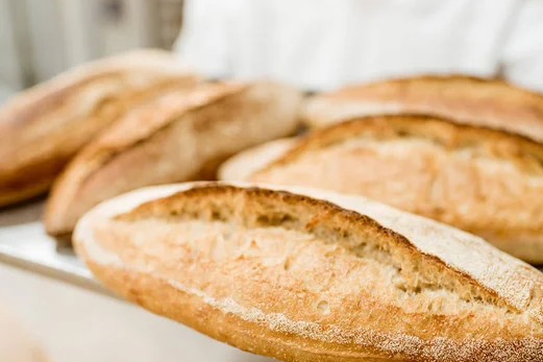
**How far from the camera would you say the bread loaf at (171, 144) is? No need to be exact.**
About 0.68 meters from the camera.

